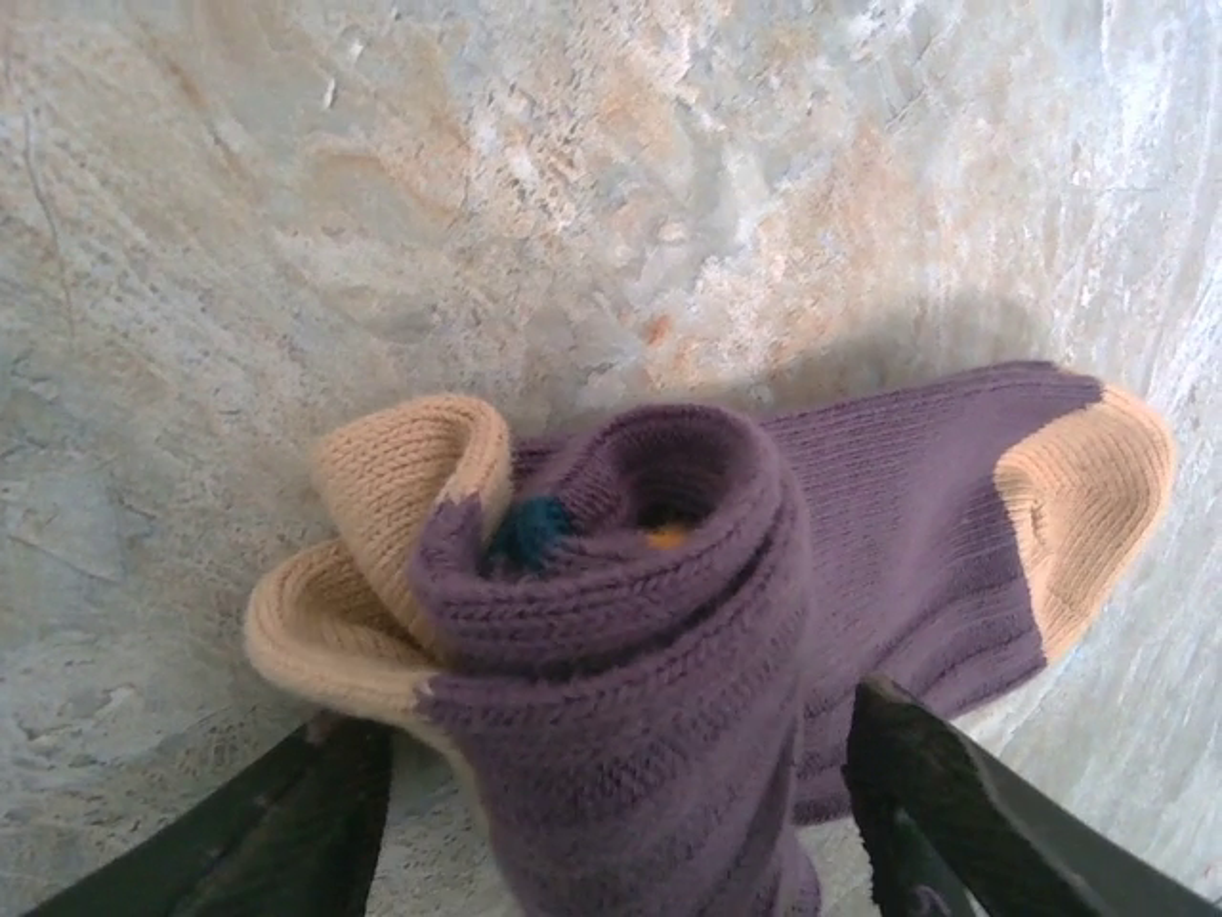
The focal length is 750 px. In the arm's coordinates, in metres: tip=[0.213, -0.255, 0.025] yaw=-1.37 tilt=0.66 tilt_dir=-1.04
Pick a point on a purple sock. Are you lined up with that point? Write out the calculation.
Purple sock: pixel (650, 631)
Going straight down, the gripper lands at: (619, 719)
Gap right in the picture: about -0.006 m (measured parallel to the ground, though from here the point appears right of the landing spot)
Gap up in the picture: about 0.022 m
Picture right, in the arm's axes = (cos(yaw), sin(yaw)) = (cos(-1.37), sin(-1.37)) = (0.199, -0.980)
Picture up, in the arm's axes = (-sin(yaw), cos(yaw)) = (0.980, 0.199)
Move = gap right * picture right + gap up * picture up = -0.006 * (0.199, -0.980) + 0.022 * (0.980, 0.199) = (0.020, 0.010) m
Goal = tip + move = (0.213, -0.255) + (0.020, 0.010) = (0.233, -0.245) m
Length of the move = sqrt(0.020^2 + 0.010^2) = 0.022 m
Lined up (within 0.02 m)? 0.022 >= 0.02, so no
